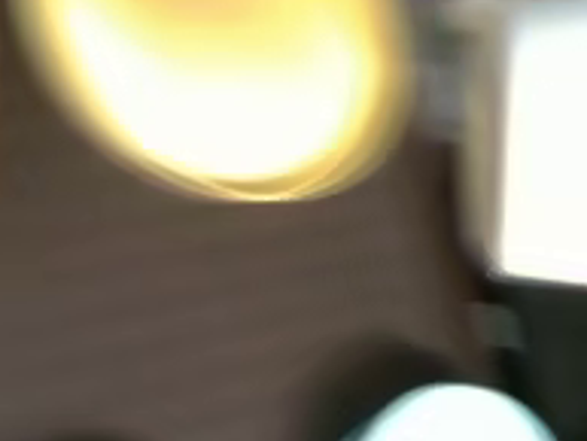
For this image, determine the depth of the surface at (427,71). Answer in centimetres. 54.4
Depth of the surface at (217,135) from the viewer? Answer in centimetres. 46.2
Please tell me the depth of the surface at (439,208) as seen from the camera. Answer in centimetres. 52.6
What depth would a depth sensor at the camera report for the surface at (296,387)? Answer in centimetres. 45.4
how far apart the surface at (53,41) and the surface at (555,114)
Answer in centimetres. 30.1
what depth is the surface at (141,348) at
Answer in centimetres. 42.0
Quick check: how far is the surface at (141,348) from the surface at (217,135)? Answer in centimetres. 10.4
